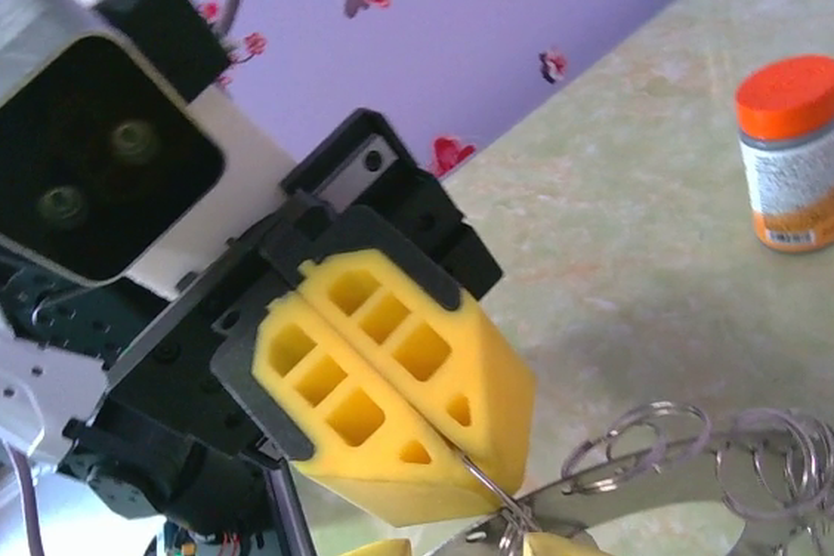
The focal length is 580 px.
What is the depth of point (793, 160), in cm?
31.7
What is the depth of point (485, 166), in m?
0.626
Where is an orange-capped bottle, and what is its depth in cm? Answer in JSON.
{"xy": [788, 104], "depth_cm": 30.0}
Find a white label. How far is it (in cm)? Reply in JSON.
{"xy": [788, 181], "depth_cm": 32.8}
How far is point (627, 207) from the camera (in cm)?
47.5
